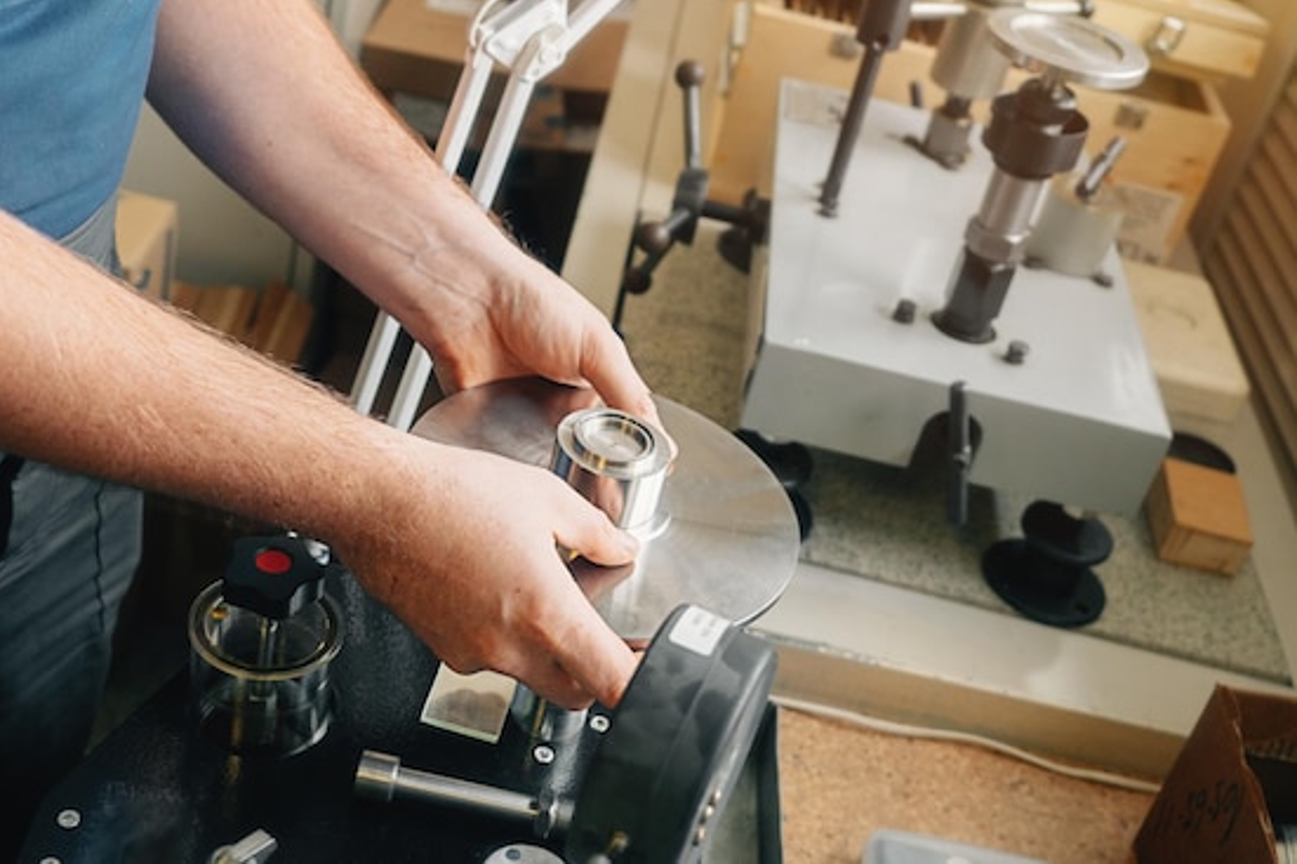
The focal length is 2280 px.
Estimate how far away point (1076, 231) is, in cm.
191.2
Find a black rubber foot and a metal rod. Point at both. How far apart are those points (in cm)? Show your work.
Black rubber foot: at (1051, 566), depth ≈ 183.3 cm
Metal rod: at (439, 789), depth ≈ 133.0 cm
Offset in the image plane ≈ 47.4 cm
Depth offset = 183.3 - 133.0 = 50.3 cm
Distance = sqrt(offset in the image plane^2 + depth offset^2) = sqrt(47.4^2 + 50.3^2) = 69.1 cm
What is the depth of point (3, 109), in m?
1.447
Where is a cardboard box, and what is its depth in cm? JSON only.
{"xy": [443, 50], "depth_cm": 286.5}
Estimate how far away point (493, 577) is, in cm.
128.3
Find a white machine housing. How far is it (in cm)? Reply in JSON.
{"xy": [912, 363], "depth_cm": 175.7}
